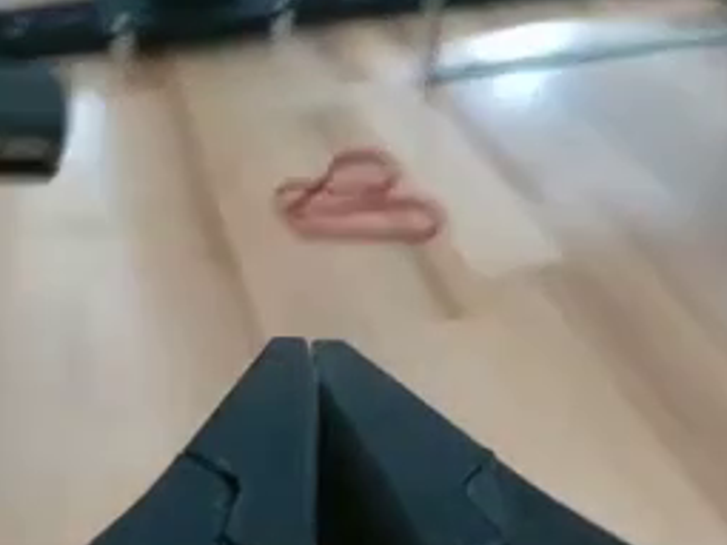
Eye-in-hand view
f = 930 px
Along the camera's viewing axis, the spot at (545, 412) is 12.7 inches out.
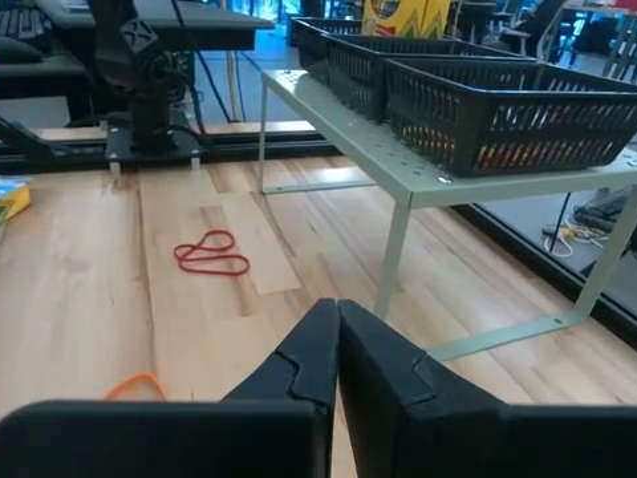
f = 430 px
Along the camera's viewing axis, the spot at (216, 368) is 12.3 inches out.
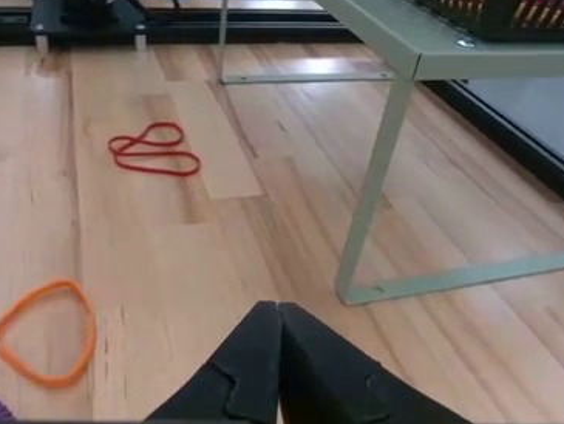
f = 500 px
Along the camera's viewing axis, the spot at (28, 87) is 18.3 inches out.
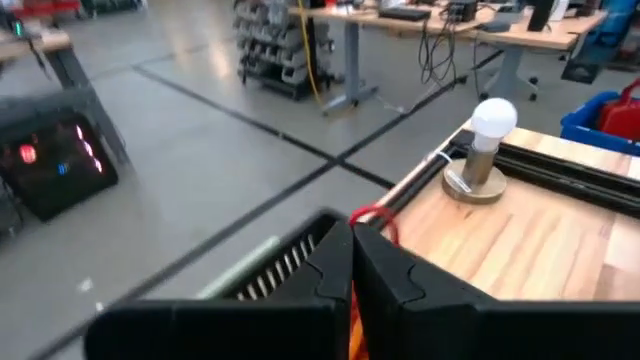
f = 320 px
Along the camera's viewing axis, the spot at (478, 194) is 19.7 inches out.
